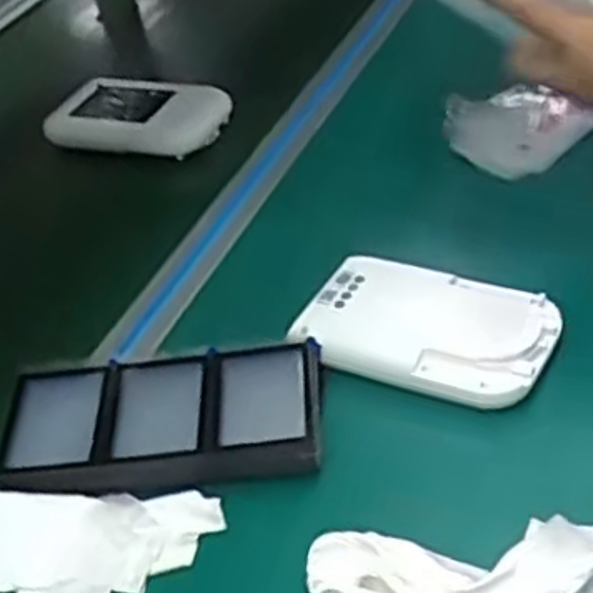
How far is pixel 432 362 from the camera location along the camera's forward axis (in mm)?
576

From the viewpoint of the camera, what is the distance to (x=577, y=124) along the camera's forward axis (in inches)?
30.14

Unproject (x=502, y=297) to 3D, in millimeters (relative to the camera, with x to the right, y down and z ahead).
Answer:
(130, 1, 622)

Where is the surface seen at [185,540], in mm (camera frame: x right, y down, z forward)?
(-59, 131, 520)

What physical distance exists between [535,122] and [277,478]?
41.2cm

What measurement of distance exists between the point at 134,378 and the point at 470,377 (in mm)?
203

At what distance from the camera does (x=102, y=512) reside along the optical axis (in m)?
0.541

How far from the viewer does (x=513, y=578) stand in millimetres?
434

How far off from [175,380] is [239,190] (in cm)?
32.7

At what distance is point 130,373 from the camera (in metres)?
0.602

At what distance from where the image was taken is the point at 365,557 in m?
0.481

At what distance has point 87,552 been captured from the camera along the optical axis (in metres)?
0.517

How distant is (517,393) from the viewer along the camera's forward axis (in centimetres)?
56.1

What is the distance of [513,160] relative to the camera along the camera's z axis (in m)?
0.776

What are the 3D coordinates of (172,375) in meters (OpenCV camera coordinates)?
(-0.076, 0.049, 0.597)
